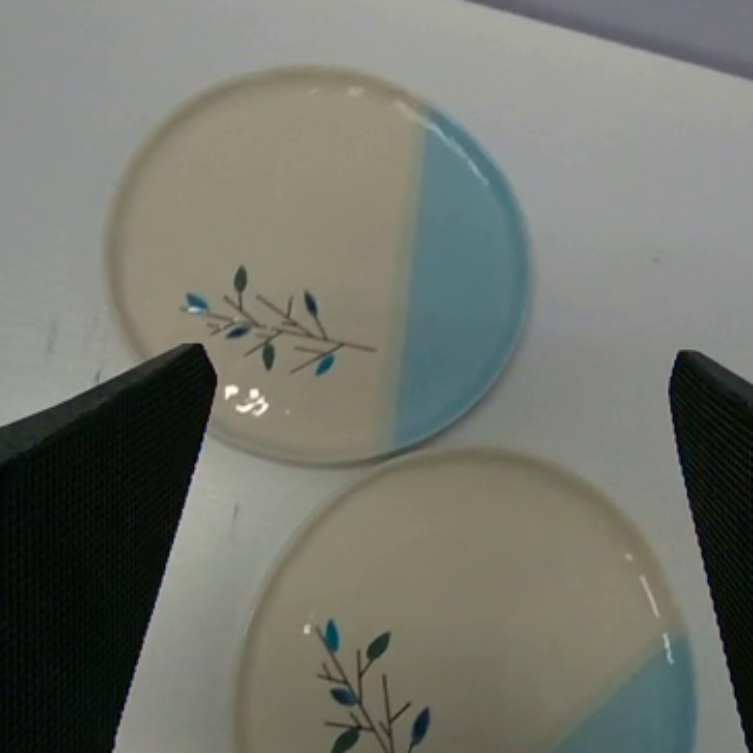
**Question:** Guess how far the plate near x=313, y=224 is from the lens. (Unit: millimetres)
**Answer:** 412

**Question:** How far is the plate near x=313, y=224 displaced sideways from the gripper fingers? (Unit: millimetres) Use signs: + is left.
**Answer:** +76

